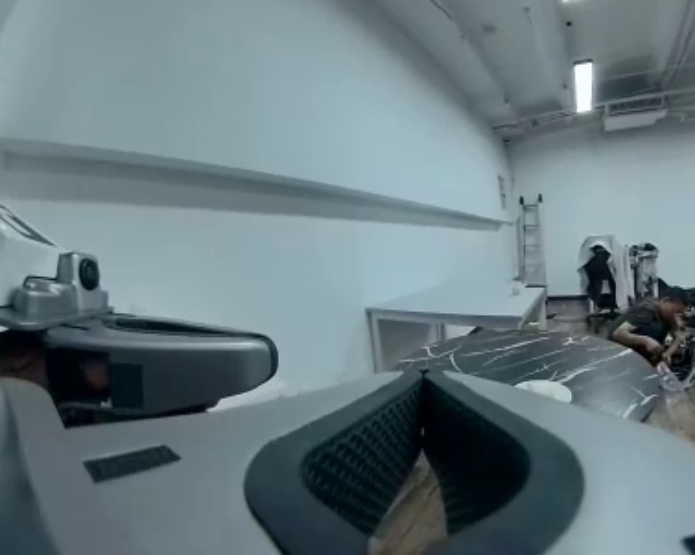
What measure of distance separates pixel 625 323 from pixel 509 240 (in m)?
3.190

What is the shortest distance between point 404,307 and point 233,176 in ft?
3.852

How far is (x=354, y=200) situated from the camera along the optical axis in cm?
175.2

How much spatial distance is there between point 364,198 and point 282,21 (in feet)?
3.744

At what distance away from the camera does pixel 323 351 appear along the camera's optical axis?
5.260ft

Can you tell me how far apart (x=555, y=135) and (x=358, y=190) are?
14.103ft

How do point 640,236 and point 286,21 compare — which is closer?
point 286,21

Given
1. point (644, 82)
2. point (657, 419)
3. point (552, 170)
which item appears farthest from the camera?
point (552, 170)

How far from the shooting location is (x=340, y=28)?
1.364 metres

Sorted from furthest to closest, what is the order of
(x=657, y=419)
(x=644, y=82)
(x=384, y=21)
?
(x=644, y=82) > (x=384, y=21) > (x=657, y=419)

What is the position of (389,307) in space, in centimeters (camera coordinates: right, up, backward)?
(26.1, -19.0, -177.0)

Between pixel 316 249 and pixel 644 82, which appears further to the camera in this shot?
pixel 644 82

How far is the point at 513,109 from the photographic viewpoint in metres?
2.984

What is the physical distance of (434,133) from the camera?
86.90 inches

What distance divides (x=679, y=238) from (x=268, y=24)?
17.655 ft

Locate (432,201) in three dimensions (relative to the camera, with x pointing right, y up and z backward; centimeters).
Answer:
(68.5, 62.0, -216.3)

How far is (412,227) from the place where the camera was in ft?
7.224

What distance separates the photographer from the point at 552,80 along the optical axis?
2.345m

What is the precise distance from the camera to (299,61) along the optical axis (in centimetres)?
120.9

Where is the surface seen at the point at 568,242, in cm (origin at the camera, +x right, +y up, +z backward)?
(352.4, 46.3, -354.3)

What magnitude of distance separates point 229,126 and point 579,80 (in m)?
3.199

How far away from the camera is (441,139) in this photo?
2.301m

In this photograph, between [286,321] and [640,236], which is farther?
[640,236]
